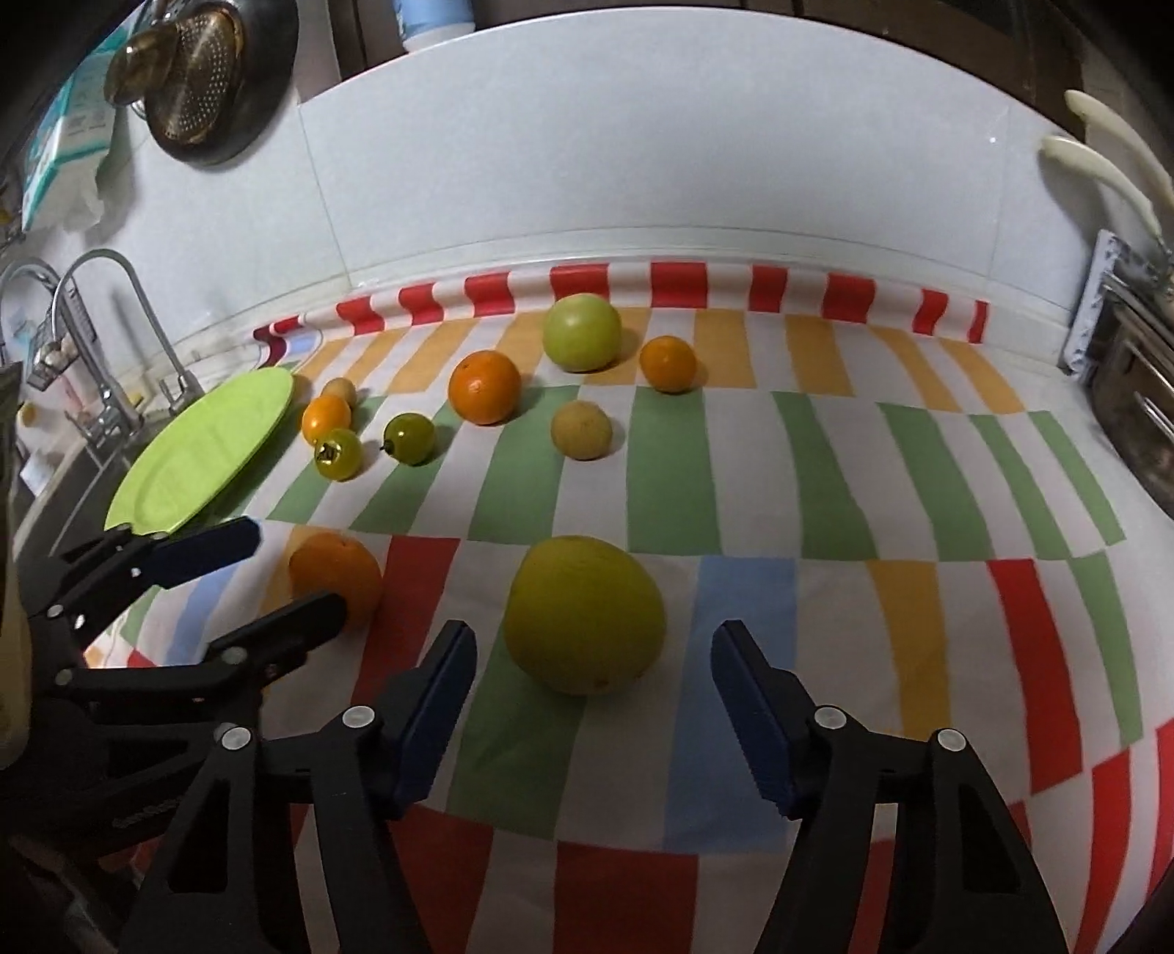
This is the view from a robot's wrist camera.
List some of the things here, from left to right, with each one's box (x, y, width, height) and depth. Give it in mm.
1. orange fruit: [301, 394, 50, 51]; 238 mm
2. small green tomato: [314, 428, 48, 53]; 215 mm
3. small brown potato: [321, 377, 36, 31]; 266 mm
4. small green tomato: [382, 412, 53, 54]; 217 mm
5. orange fruit: [448, 350, 73, 76]; 224 mm
6. yellow-green pomelo: [503, 536, 163, 160]; 116 mm
7. light green apple: [543, 293, 79, 80]; 247 mm
8. small brown potato: [551, 400, 62, 61]; 205 mm
9. orange fruit: [638, 335, 60, 59]; 230 mm

